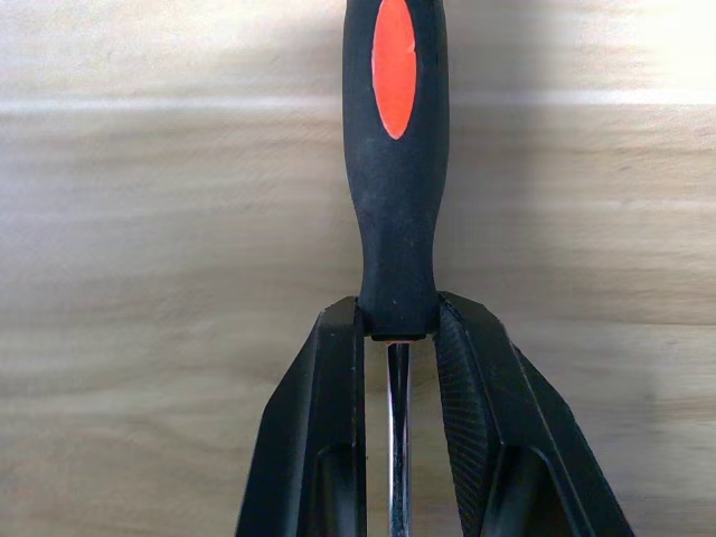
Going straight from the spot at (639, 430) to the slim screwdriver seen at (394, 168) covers 8 centimeters.
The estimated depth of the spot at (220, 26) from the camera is 12 centimeters.
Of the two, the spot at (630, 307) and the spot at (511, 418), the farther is the spot at (630, 307).
